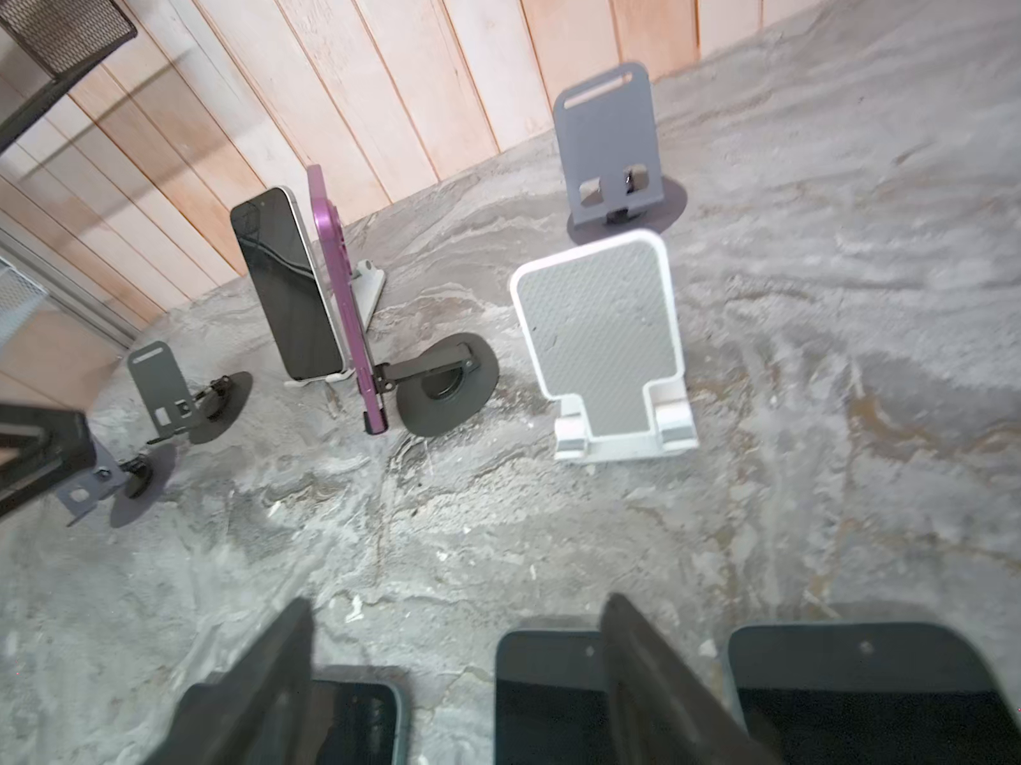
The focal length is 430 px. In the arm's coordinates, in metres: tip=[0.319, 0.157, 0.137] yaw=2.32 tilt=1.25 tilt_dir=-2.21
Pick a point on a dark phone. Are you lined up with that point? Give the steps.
Dark phone: at (552, 702)
Spot straight below the gripper: (587, 692)
Offset right in the image ≈ -0.015 m
Offset up in the image ≈ -0.003 m
Image right, in the arm's axes = (cos(yaw), sin(yaw)) = (cos(2.32), sin(2.32)) = (-0.681, 0.732)
Image up, in the arm's axes = (-sin(yaw), cos(yaw)) = (-0.732, -0.681)
Move = offset right * image right + offset up * image up = -0.015 * (-0.681, 0.732) + (-0.003) * (-0.732, -0.681) = (0.012, -0.009) m
Goal = tip + move = (0.319, 0.157) + (0.012, -0.009) = (0.331, 0.148) m
Length of the move = sqrt(0.012^2 + (-0.009)^2) = 0.015 m
Lined up (within 0.02 m)? 0.015 < 0.02, so yes
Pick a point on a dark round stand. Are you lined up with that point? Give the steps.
Dark round stand: at (441, 400)
Spot straight below the gripper: (587, 692)
Offset right in the image ≈ -0.071 m
Offset up in the image ≈ 0.169 m
Image right, in the arm's axes = (cos(yaw), sin(yaw)) = (cos(2.32), sin(2.32)) = (-0.681, 0.732)
Image up, in the arm's axes = (-sin(yaw), cos(yaw)) = (-0.732, -0.681)
Move = offset right * image right + offset up * image up = -0.071 * (-0.681, 0.732) + 0.169 * (-0.732, -0.681) = (-0.075, -0.167) m
Goal = tip + move = (0.319, 0.157) + (-0.075, -0.167) = (0.244, -0.010) m
Length of the move = sqrt((-0.075)^2 + (-0.167)^2) = 0.183 m
Lined up (within 0.02 m)? 0.183 >= 0.02, so no
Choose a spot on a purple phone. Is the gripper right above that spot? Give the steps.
Purple phone: at (322, 208)
Spot straight below the gripper: (587, 692)
Offset right in the image ≈ -0.049 m
Offset up in the image ≈ 0.160 m
Image right, in the arm's axes = (cos(yaw), sin(yaw)) = (cos(2.32), sin(2.32)) = (-0.681, 0.732)
Image up, in the arm's axes = (-sin(yaw), cos(yaw)) = (-0.732, -0.681)
Move = offset right * image right + offset up * image up = -0.049 * (-0.681, 0.732) + 0.160 * (-0.732, -0.681) = (-0.084, -0.145) m
Goal = tip + move = (0.319, 0.157) + (-0.084, -0.145) = (0.235, 0.012) m
Length of the move = sqrt((-0.084)^2 + (-0.145)^2) = 0.168 m
Lined up (within 0.02 m)? 0.168 >= 0.02, so no
